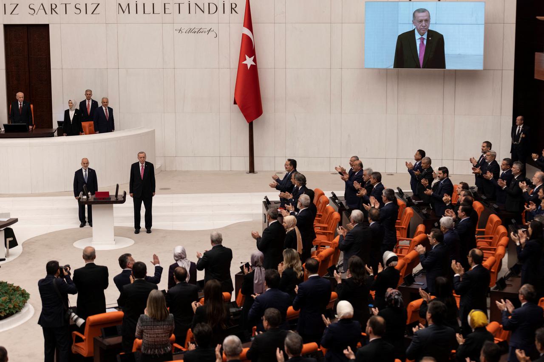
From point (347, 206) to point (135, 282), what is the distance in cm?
1123

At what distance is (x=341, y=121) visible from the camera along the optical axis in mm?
38375

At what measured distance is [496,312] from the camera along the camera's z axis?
16906 millimetres

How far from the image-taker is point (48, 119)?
3919cm

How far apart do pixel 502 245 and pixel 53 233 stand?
469 inches

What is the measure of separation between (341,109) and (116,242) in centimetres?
1299

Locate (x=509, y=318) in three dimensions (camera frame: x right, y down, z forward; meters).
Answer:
(2.28, 1.32, 13.84)

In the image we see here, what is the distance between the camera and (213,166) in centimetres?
3928

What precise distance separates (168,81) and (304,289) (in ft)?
79.8

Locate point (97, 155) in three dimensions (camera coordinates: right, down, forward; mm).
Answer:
(-4043, -599, 33375)

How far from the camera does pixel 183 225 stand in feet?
97.3

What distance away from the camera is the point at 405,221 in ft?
75.7

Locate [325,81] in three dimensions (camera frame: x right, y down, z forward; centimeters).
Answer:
(142, -263, 3806)

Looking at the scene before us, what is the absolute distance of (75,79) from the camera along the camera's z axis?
1503 inches

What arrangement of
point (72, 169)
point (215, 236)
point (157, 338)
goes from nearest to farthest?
point (157, 338)
point (215, 236)
point (72, 169)

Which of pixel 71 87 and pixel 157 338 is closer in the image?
pixel 157 338

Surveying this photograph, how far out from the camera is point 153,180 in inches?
1089

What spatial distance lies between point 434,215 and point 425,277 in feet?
18.9

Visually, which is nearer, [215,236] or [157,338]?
[157,338]

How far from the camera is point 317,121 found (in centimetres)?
3850

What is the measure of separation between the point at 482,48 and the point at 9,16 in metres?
12.3

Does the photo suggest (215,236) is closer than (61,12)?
Yes

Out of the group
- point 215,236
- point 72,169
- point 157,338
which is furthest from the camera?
point 72,169
